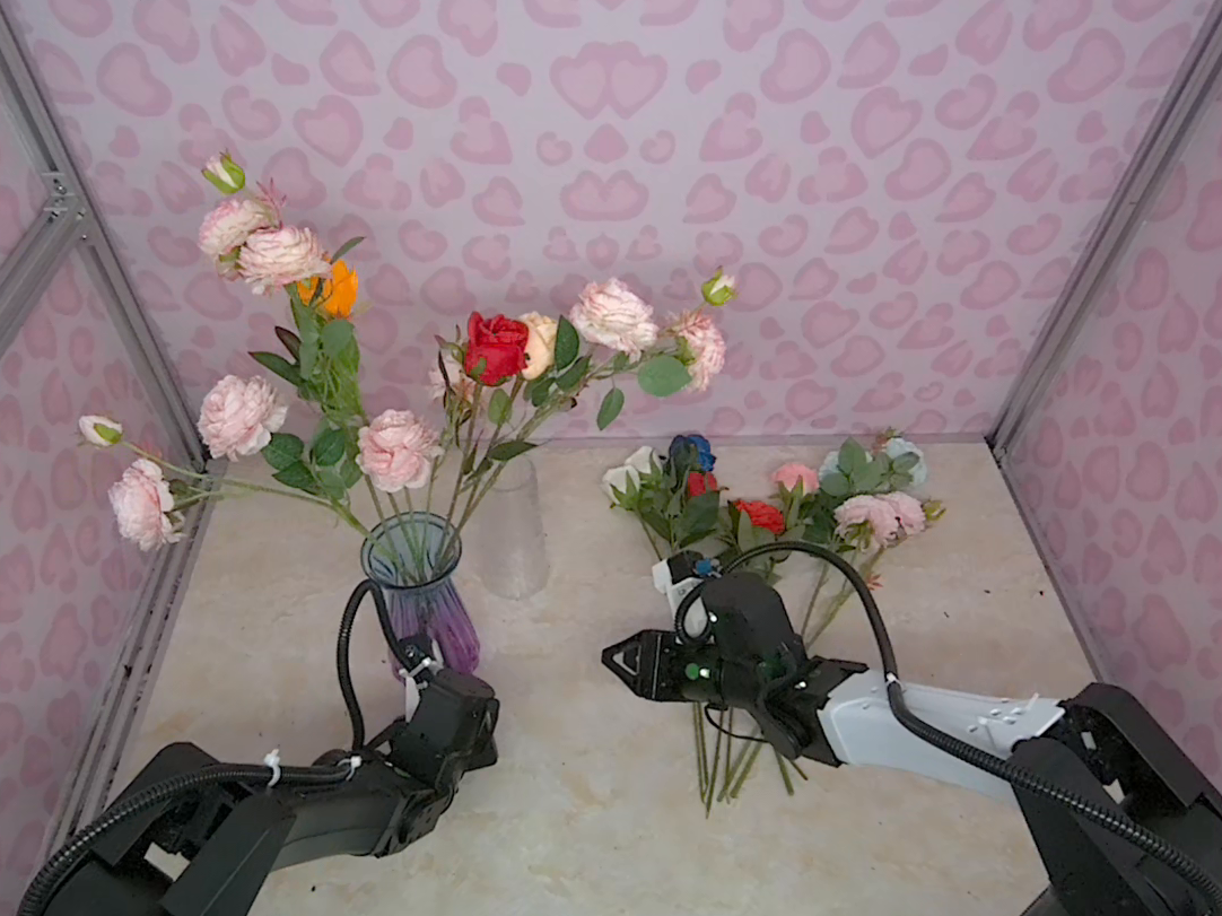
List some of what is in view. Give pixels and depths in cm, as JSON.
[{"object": "diagonal aluminium frame strut", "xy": [50, 243], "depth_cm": 88.5}]
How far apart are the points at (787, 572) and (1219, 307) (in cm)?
53.0
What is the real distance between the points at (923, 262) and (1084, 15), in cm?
28.8
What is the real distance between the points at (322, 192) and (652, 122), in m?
0.383
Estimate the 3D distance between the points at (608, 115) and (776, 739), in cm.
67.2
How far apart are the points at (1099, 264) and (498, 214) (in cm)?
72.5
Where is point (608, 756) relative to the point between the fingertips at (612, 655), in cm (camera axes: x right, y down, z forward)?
-0.3, 11.6, 3.2
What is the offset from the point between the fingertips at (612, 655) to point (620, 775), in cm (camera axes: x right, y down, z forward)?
1.0, 13.4, 2.1
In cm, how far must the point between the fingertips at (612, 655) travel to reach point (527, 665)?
14.5
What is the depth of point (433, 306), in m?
1.099
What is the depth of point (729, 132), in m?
0.936
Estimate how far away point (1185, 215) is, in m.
0.920
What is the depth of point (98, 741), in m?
0.990
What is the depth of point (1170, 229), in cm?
94.0
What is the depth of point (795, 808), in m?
0.894
